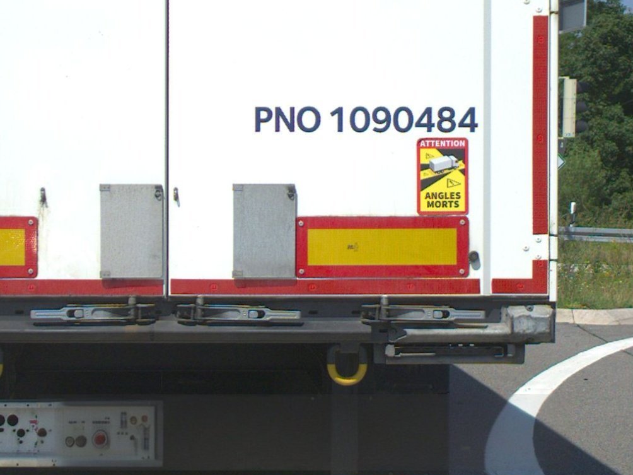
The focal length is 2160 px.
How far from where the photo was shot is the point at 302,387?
951cm

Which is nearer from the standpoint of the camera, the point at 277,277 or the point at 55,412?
the point at 277,277

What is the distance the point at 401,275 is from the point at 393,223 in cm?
35

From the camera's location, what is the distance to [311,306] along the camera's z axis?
22.9 ft

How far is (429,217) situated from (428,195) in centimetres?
15

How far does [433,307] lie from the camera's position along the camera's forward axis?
6998mm

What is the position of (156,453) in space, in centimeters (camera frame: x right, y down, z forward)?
(-54, 72, 726)

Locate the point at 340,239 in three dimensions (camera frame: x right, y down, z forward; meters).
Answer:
(0.08, 0.01, 6.99)

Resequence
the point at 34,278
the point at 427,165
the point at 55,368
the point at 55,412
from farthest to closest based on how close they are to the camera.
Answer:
the point at 55,412 → the point at 55,368 → the point at 427,165 → the point at 34,278

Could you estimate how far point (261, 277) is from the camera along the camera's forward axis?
7.31 metres

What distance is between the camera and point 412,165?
7.44 meters

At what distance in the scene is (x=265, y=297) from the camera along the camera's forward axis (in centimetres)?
697

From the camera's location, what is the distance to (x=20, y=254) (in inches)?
272

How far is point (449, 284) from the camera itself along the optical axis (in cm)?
699

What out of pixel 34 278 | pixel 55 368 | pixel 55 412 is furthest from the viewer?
pixel 55 412

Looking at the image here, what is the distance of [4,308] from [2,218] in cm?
46

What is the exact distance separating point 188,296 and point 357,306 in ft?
1.79

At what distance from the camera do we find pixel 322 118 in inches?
288

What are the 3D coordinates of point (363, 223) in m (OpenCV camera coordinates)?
(0.16, -0.05, 7.35)

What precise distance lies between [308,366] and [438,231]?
1.95 metres

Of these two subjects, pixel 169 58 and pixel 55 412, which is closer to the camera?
pixel 169 58

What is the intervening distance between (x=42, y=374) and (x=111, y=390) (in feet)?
3.95
